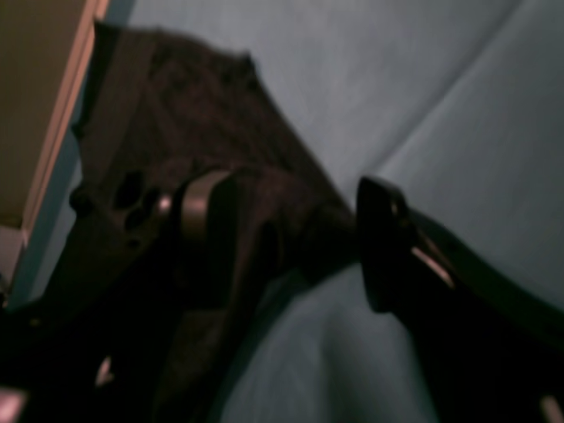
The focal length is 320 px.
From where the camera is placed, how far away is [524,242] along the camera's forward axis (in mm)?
112

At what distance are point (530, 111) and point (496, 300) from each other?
0.096 m

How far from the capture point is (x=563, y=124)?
109mm

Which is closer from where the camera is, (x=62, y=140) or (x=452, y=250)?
(x=452, y=250)

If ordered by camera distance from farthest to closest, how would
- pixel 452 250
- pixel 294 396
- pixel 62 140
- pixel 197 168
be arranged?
pixel 62 140, pixel 197 168, pixel 294 396, pixel 452 250

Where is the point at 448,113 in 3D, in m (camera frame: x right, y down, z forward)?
(0.072, -0.042, 0.136)

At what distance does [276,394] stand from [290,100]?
16.9 cm

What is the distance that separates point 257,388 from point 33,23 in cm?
64.4

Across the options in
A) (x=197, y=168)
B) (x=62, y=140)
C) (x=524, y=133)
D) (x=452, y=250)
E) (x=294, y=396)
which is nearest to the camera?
(x=452, y=250)

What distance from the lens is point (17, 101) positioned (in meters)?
0.580

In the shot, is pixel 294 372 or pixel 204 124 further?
pixel 204 124

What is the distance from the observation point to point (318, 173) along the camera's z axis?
0.176 metres

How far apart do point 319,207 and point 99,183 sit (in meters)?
0.332

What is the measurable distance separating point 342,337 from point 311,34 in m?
0.173

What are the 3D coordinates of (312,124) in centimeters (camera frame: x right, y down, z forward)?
(1.8, -5.0, 18.4)

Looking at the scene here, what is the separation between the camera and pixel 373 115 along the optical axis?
15.9 cm

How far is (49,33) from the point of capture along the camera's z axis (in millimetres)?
534

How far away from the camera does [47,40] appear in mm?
540

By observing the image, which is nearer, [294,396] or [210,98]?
[294,396]

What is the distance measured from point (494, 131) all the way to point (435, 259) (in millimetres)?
82

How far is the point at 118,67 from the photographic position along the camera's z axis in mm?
392

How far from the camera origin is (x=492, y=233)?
11.9cm

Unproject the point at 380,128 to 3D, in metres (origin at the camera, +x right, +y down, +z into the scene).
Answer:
(0.049, -0.040, 0.156)
